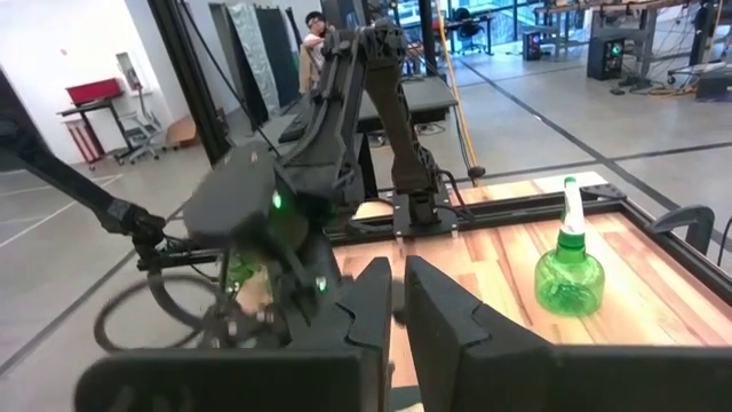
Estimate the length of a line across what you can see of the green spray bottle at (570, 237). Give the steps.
Actual span ~ 18.5 cm
Opposite edges: (570, 177), (570, 315)
Apparent span = 315 - 177 = 138 px
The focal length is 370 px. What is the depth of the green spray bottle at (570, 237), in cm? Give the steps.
Distance from the camera = focal length * actual span / apparent span = 370 * 18.5 / 138 = 49.6 cm
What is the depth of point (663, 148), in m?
2.66
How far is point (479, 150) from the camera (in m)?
3.29
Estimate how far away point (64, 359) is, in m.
1.87
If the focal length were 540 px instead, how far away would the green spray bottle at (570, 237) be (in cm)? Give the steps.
Distance from the camera = focal length * actual span / apparent span = 540 * 18.5 / 138 = 72.4 cm
